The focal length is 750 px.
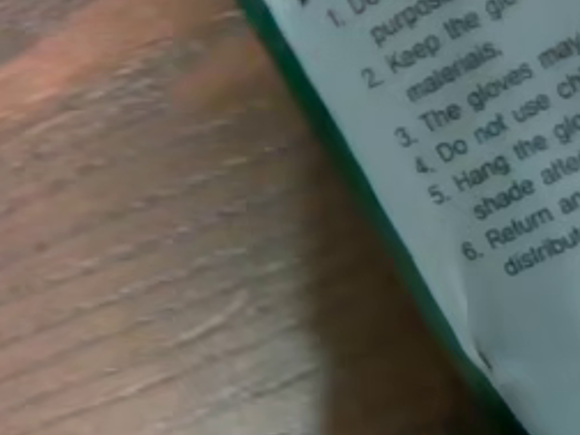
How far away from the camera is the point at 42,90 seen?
0.100 metres

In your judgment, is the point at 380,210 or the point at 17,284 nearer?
the point at 380,210

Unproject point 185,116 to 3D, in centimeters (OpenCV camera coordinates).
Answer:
(-1.2, -1.2, 9.5)

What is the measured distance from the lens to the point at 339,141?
0.265ft

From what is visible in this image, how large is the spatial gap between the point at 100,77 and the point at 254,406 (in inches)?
1.78

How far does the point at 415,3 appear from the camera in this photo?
71 millimetres

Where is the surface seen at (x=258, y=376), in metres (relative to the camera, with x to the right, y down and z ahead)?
(-0.003, 0.021, 0.100)

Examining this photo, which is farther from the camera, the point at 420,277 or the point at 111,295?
the point at 111,295

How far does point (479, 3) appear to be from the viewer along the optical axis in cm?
6.8

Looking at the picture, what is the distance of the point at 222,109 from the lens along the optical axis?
9.3 cm

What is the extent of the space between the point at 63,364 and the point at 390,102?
6.0 centimetres

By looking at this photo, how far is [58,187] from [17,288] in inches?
0.61

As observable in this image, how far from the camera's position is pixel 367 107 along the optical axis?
3.04 inches

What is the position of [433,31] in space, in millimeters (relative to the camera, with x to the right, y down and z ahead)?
(14, -18, 71)

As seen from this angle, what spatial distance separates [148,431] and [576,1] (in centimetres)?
7.8

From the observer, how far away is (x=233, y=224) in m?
0.096

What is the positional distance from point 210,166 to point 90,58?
1.9cm

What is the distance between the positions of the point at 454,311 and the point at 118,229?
0.148 ft

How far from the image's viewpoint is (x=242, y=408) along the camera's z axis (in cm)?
10.1

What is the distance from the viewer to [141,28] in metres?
0.094

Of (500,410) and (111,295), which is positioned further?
(111,295)
